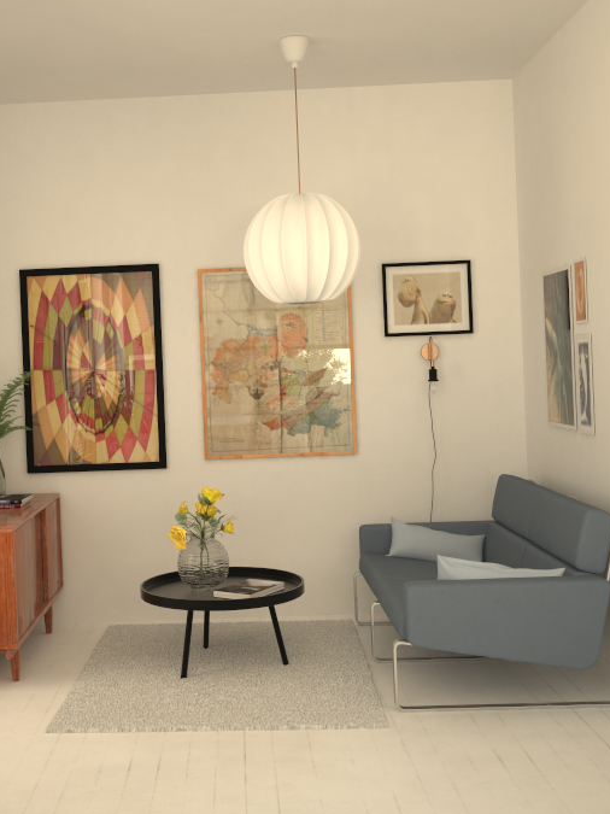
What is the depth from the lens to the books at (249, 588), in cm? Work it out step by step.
Edge pixels: (214, 589), (284, 589)
True size across the view ≈ 31.7 cm
Apparent size = 284 − 214 = 70 px
Focal length ≈ 1070 px
Distance from the camera = focal length × true size / apparent size = 1070 × 31.7 / 70 = 484.6 cm
